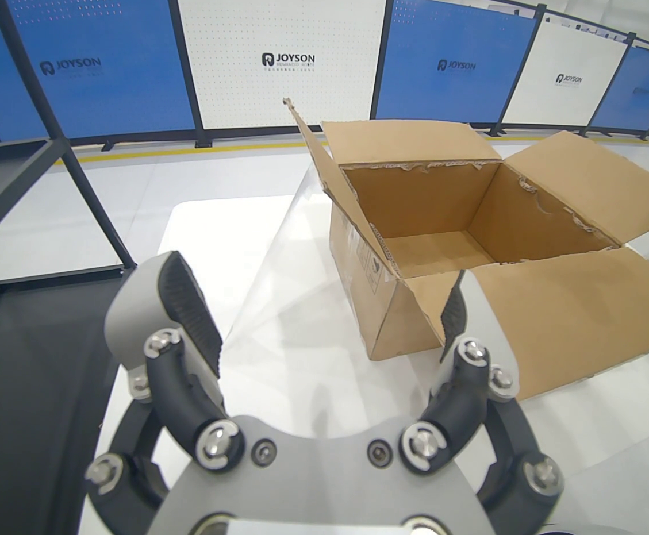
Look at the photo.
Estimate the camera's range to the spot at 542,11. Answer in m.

Roughly 2.223 meters.

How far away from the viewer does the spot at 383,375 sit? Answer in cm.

It's 35.5 centimeters away.

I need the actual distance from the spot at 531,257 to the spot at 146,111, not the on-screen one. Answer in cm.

~264.1 centimeters

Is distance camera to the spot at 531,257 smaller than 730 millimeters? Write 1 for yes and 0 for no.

1

